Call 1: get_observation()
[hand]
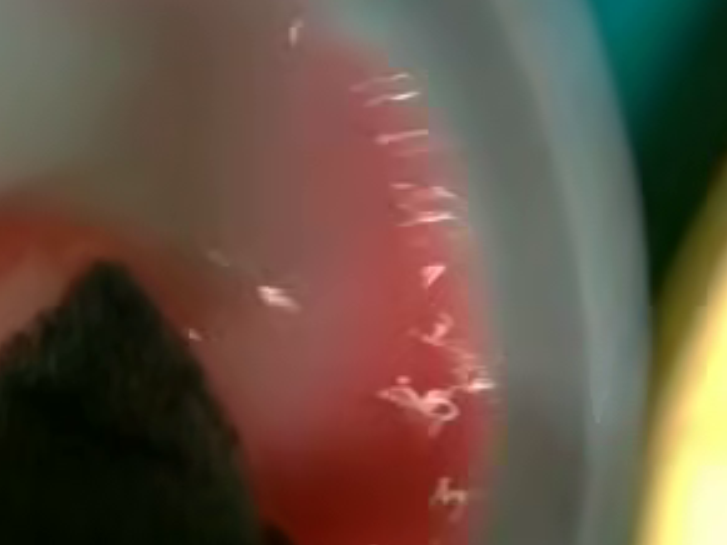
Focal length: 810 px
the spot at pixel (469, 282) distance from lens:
10.3 cm
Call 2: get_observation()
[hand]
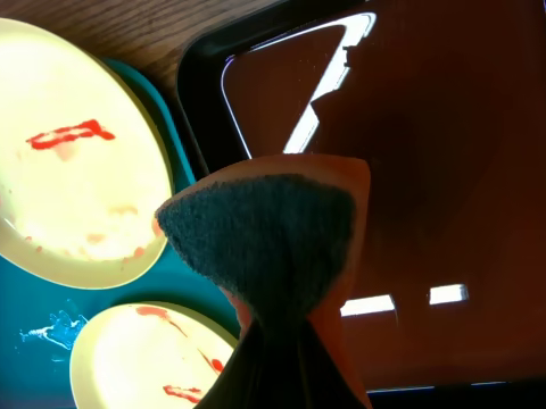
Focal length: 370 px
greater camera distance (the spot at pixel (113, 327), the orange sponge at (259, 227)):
the spot at pixel (113, 327)
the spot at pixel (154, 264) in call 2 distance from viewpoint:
28.2 cm
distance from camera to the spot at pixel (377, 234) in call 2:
22.9 cm
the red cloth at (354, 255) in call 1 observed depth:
9.9 cm
